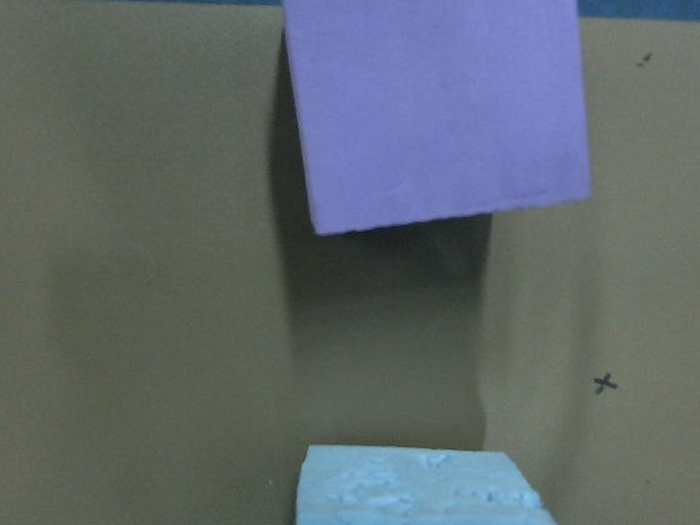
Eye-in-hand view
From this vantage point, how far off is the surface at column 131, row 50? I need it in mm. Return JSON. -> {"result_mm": 166}
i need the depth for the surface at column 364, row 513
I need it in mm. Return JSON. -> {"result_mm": 126}
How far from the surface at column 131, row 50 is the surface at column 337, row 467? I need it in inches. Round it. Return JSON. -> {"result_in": 5}
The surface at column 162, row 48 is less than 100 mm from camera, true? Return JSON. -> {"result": false}
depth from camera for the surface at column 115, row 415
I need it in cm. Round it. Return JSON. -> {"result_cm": 18}
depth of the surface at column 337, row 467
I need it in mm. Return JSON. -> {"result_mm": 152}
